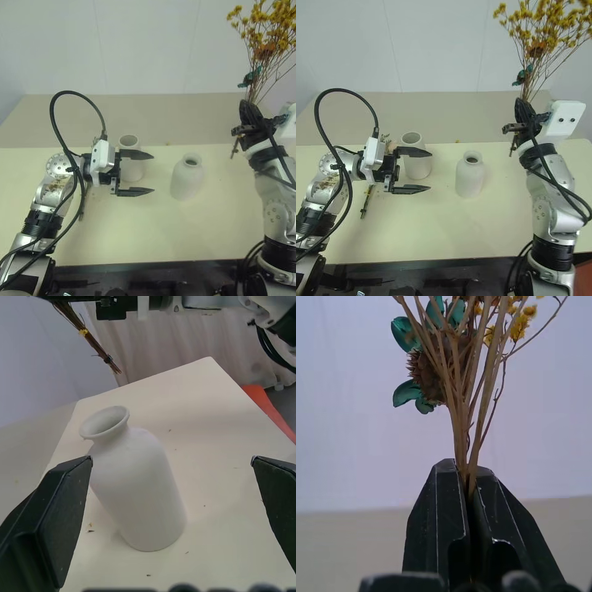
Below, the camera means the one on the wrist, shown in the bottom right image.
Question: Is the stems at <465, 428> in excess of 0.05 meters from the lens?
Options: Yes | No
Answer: Yes

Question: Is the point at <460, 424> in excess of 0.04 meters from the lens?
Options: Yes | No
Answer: Yes

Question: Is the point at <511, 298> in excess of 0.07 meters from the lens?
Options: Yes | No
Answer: Yes

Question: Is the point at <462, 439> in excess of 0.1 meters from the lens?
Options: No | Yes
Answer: No

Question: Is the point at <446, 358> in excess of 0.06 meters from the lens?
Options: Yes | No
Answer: Yes

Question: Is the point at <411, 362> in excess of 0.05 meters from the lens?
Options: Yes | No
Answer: Yes

